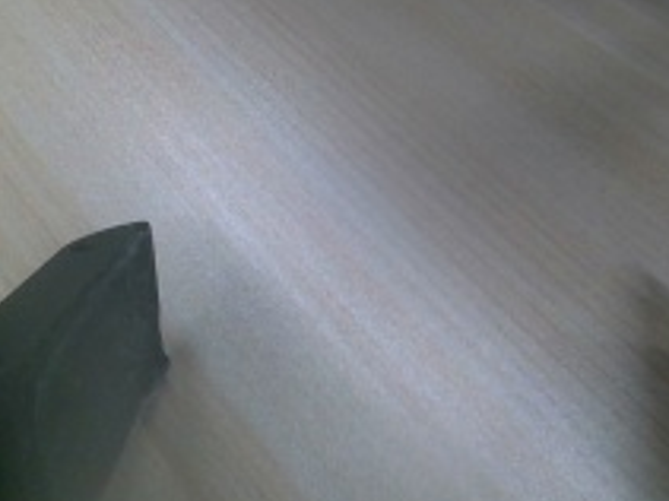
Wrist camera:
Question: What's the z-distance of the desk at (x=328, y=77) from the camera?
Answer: about 0.128 meters

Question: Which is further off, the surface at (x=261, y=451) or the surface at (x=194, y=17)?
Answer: the surface at (x=194, y=17)

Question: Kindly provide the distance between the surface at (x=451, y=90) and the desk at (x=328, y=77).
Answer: about 0.023 meters

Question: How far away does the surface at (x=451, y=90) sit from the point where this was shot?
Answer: about 0.125 meters

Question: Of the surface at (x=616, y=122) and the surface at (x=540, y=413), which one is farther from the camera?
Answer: the surface at (x=616, y=122)

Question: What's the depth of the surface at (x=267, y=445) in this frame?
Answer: about 0.099 meters

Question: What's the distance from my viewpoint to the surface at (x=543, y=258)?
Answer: about 0.109 meters

